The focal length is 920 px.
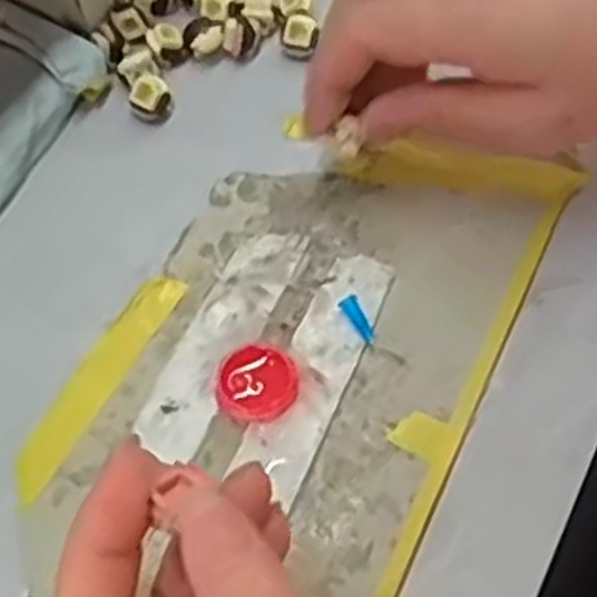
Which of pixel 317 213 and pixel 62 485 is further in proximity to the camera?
pixel 317 213

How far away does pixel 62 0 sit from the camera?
0.367 m

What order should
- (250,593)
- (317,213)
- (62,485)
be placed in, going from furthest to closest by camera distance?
1. (317,213)
2. (62,485)
3. (250,593)

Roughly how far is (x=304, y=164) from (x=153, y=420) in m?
0.117

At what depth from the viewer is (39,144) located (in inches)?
14.23

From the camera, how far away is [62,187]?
0.352 meters

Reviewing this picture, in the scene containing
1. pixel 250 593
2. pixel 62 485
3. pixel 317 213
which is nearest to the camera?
pixel 250 593

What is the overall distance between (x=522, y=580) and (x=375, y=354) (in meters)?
0.087

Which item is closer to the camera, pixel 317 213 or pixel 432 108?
pixel 432 108

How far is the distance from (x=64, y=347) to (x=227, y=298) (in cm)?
5.8

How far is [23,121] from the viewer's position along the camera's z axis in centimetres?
35.7

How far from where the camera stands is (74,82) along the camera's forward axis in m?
0.365

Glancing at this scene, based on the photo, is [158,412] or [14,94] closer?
[158,412]

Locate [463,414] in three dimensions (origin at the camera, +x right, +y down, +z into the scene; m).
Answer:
(0.056, 0.039, 0.308)

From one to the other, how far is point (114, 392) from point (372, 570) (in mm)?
104

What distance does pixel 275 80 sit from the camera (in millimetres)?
381

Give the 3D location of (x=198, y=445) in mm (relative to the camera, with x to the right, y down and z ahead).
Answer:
(-33, 48, 305)

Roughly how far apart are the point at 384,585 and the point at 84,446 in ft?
0.352

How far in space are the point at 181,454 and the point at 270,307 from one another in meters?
0.060

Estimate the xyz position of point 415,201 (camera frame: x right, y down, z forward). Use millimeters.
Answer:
(45, -37, 345)

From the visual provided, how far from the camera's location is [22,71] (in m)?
0.364

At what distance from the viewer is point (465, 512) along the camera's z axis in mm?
293

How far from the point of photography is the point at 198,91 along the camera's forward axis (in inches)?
14.96
